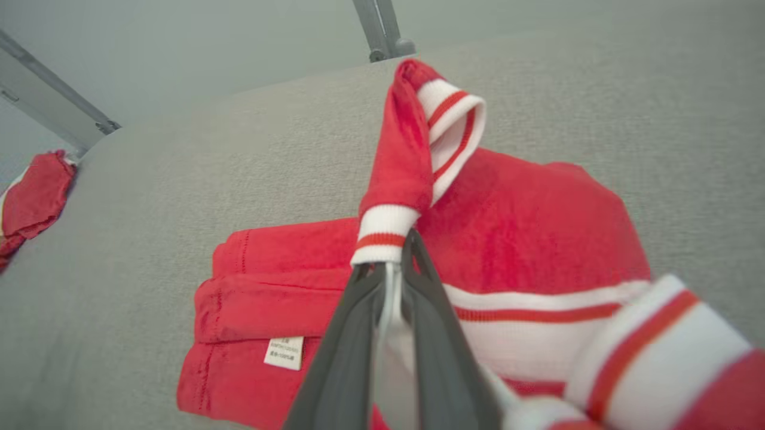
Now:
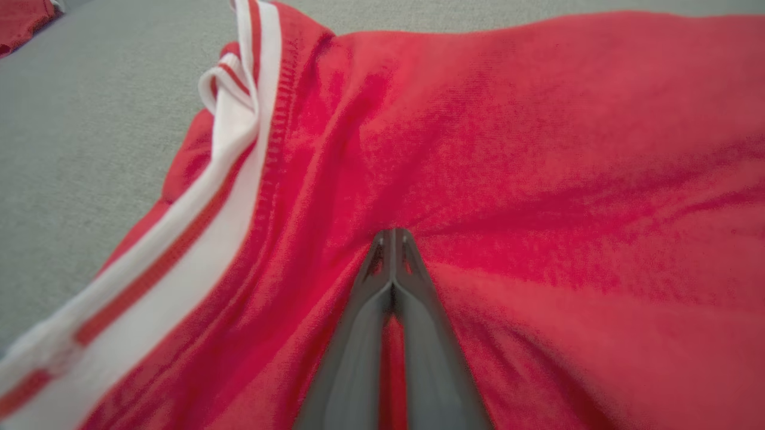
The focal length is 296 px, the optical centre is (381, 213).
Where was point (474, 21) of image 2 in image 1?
[353, 153]
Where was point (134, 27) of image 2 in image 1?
[142, 190]
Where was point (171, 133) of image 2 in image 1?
[188, 283]
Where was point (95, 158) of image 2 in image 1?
[150, 308]
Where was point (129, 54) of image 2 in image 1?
[145, 218]
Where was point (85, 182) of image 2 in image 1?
[149, 325]
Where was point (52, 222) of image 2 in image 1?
[138, 354]
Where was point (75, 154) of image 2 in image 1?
[137, 307]
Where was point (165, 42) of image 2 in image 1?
[167, 204]
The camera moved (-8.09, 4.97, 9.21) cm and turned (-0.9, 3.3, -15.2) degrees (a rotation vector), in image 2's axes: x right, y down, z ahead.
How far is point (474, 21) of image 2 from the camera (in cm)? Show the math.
Same point in image 1: (353, 153)
Lens distortion: small
Without the rotation = (353, 153) rotated by (0.9, -3.3, 15.2) degrees = (353, 140)
Shift in x = 353 − 474 = -121 px
Pixels from centre = 353 − 381 = -28 px
Depth = (focal length × move right − pixels from centre × move ahead) ÷ shift = (296 × (-8.09) − (-28) × 9.21) ÷ (-121) = (-2394.64 − (-257.88)) ÷ (-121) = -2136.76 ÷ (-121) = 17.7 cm
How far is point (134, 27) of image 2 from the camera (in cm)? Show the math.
Same point in image 1: (142, 190)
Lens distortion: too large to triangulate
Estimated depth ≈ 24.8 cm
